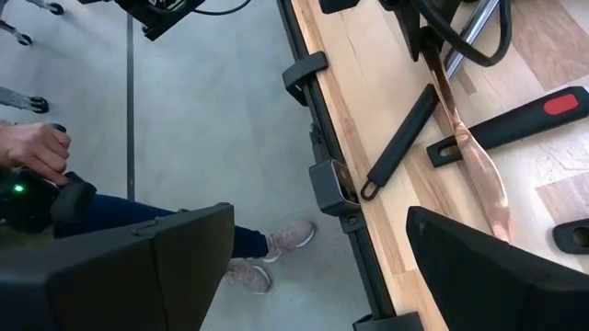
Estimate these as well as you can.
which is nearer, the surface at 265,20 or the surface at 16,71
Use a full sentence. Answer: Comparing the surface at 265,20 and the surface at 16,71, the smaller distance from the camera belongs to the surface at 265,20.
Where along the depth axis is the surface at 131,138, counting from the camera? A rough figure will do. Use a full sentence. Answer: In camera coordinates, the surface at 131,138 has a depth of 2.0 m.
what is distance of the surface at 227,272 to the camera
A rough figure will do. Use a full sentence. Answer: Judging by eye, the surface at 227,272 is 1.3 m from the camera.
